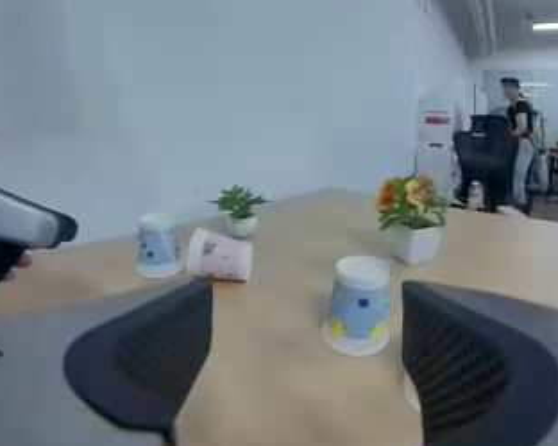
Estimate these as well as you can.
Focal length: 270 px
<question>distance from camera to the blue cup @ (358,305)? Report lengths in millimetres.</question>
<answer>262</answer>
<question>which of the spot at (415,258) and the spot at (369,140) does the camera see from farther away</question>
<answer>spot at (369,140)</answer>
<question>Is it the case that the spot at (508,0) is closer to the camera than the spot at (394,68)? Yes or no?</question>
<answer>no</answer>
<question>Report the depth value at the spot at (149,79). Report lengths in millimetres.</question>
<answer>518</answer>
<question>closer to camera: the spot at (72,49) or the spot at (507,15)?</question>
<answer>spot at (72,49)</answer>
<question>Now find how far the spot at (507,15) is from the blue cup @ (358,305). Report lengths in millimetres.</question>
<answer>5666</answer>
